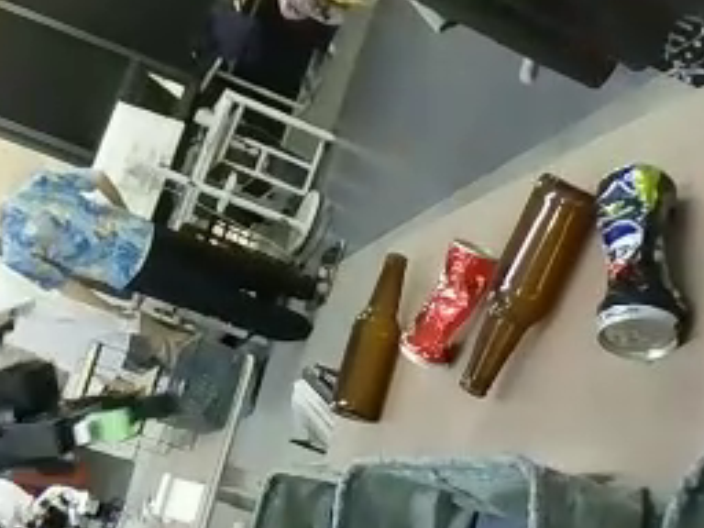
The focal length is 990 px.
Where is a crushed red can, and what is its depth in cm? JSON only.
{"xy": [430, 339], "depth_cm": 94.5}
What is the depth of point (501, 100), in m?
3.35
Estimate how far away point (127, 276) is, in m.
4.00
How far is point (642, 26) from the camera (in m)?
1.43
